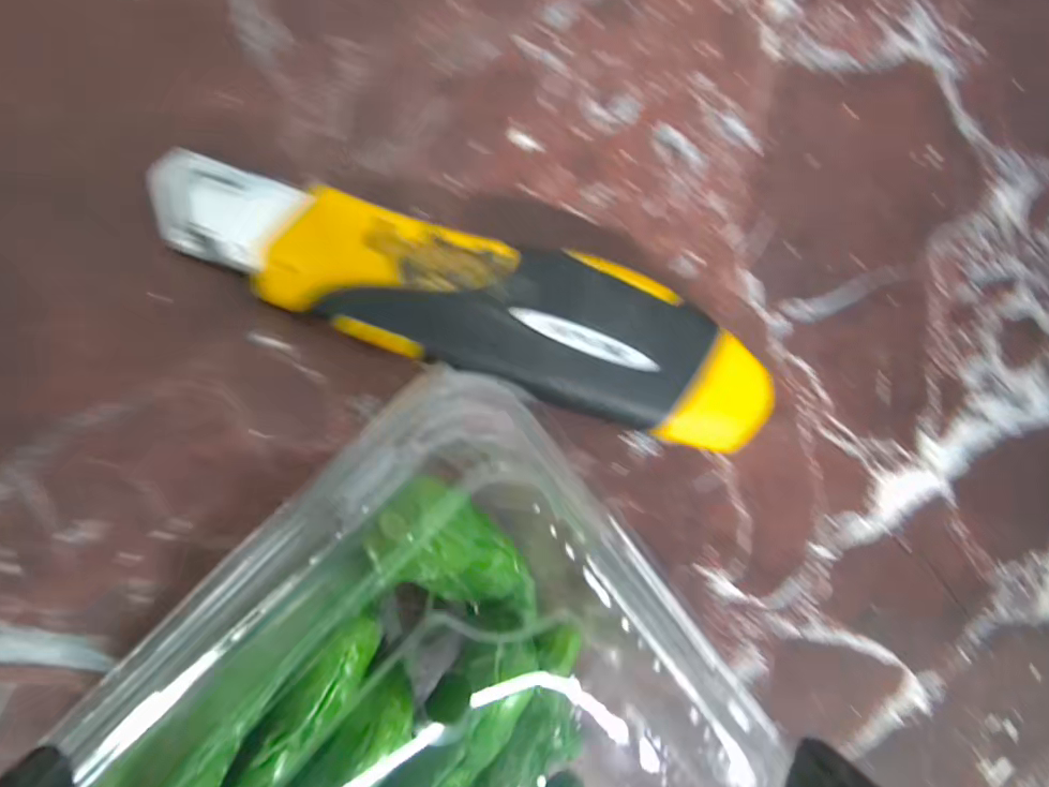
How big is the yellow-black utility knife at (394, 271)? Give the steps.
Physical size ≈ 16.2 cm
Edge pixels: (151, 192), (773, 395)
Size in the image = √((773 − 151)² + (395 − 192)²) = 654 px
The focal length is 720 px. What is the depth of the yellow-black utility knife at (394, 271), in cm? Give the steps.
Depth = focal length × physical size / size in the image = 720 × 16.2 / 654 = 17.8 cm
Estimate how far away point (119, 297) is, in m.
0.160
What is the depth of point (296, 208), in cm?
15.8
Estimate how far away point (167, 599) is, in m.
0.166
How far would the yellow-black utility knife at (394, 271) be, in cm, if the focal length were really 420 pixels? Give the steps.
Depth = focal length × physical size / size in the image = 420 × 16.2 / 654 = 10.4 cm
